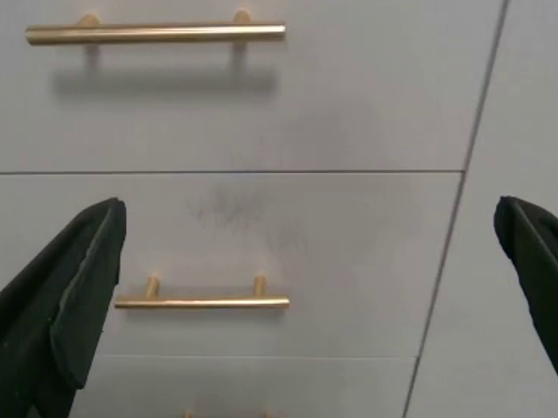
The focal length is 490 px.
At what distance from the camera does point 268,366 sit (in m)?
0.542

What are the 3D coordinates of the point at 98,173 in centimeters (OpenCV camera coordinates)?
(-14.0, -2.7, 37.8)

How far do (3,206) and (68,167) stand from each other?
0.241ft

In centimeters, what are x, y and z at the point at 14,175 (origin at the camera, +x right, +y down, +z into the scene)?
(-20.5, -2.6, 37.7)

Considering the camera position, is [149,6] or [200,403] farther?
[200,403]

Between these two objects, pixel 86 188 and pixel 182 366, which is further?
pixel 182 366

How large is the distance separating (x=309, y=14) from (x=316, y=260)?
0.704 ft

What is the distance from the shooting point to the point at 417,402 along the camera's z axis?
0.605 m

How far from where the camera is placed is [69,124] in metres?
0.348

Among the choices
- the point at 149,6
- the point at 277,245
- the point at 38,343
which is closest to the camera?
the point at 38,343

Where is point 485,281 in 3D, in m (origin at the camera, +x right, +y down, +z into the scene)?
(0.193, 0.069, 0.460)

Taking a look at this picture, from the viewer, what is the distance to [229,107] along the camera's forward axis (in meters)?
0.344

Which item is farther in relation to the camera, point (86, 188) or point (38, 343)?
point (86, 188)

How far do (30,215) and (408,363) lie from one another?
41.2 cm

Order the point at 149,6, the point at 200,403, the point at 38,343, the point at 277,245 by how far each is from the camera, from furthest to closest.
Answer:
1. the point at 200,403
2. the point at 277,245
3. the point at 149,6
4. the point at 38,343

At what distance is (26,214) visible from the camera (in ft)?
1.317

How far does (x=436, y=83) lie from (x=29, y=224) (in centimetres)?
34.0

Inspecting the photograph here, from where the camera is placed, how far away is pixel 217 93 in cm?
33.7

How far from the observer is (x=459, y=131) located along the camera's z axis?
360 millimetres

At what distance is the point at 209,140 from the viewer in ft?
1.180

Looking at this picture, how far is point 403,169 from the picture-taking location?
1.242 feet

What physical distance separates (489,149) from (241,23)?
20.7 centimetres

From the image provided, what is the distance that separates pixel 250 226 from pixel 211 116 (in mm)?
106
